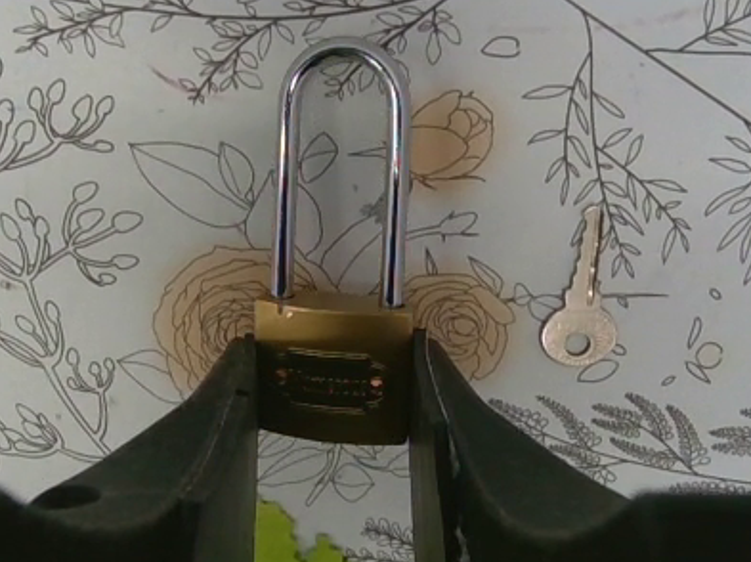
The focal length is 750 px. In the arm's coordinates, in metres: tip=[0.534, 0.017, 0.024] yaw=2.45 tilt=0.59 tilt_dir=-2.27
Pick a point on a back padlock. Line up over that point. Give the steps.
Back padlock: at (333, 350)
Spot straight below the gripper: (341, 355)
Gap right in the image ~ -0.002 m
Gap up in the image ~ 0.005 m
Image right, in the arm's axes = (cos(yaw), sin(yaw)) = (cos(2.45), sin(2.45)) = (-0.770, 0.638)
Image up, in the arm's axes = (-sin(yaw), cos(yaw)) = (-0.638, -0.770)
Move = gap right * image right + gap up * image up = -0.002 * (-0.770, 0.638) + 0.005 * (-0.638, -0.770) = (-0.002, -0.005) m
Goal = tip + move = (0.534, 0.017) + (-0.002, -0.005) = (0.532, 0.012) m
Distance to move = sqrt((-0.002)**2 + (-0.005)**2) = 0.005 m
Lined up before the move (within 0.02 m)? 0.005 < 0.02, so yes
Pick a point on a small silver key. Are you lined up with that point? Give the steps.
Small silver key: at (579, 335)
Spot straight below the gripper: (341, 355)
Gap right in the image ~ 0.049 m
Gap up in the image ~ 0.000 m
Image right, in the arm's axes = (cos(yaw), sin(yaw)) = (cos(2.45), sin(2.45)) = (-0.770, 0.638)
Image up, in the arm's axes = (-sin(yaw), cos(yaw)) = (-0.638, -0.770)
Move = gap right * image right + gap up * image up = 0.049 * (-0.770, 0.638) + 0.000 * (-0.638, -0.770) = (-0.038, 0.031) m
Goal = tip + move = (0.534, 0.017) + (-0.038, 0.031) = (0.496, 0.048) m
Distance to move = sqrt((-0.038)**2 + 0.031**2) = 0.049 m
Lined up (within 0.02 m)? 0.049 >= 0.02, so no
